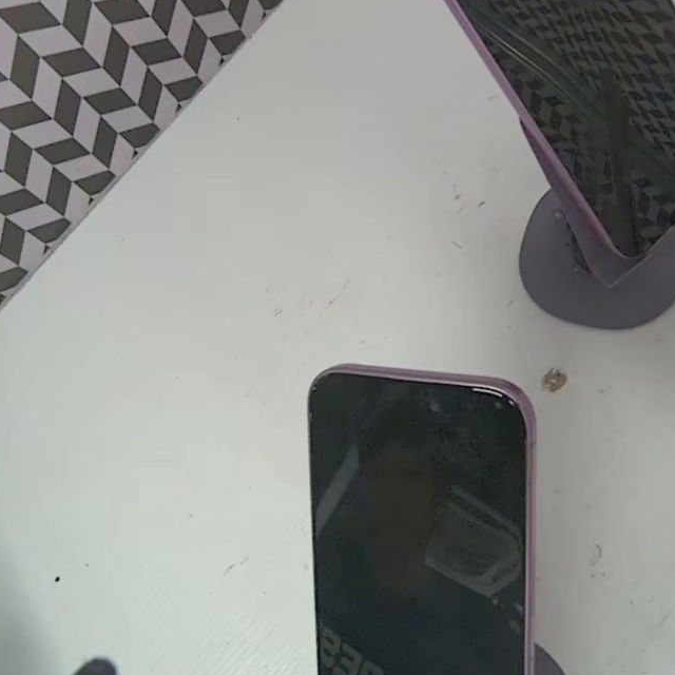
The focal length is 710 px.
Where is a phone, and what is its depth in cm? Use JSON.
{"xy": [417, 440], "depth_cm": 21.2}
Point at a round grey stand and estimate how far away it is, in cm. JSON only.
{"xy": [564, 290], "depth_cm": 35.0}
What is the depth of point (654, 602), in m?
0.29
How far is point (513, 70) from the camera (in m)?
0.27
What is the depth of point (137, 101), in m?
0.54
